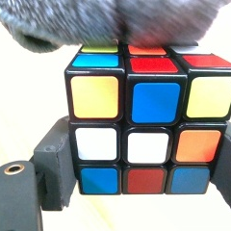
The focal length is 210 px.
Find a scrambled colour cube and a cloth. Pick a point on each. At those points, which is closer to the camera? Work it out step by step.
Scrambled colour cube: at (153, 121), depth: about 7.3 cm
Cloth: at (113, 21), depth: about 9.3 cm
Compare the depths: 7.3 < 9.3
Closer: scrambled colour cube
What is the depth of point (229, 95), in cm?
6.9
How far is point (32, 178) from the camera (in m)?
0.060
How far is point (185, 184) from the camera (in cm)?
8.6
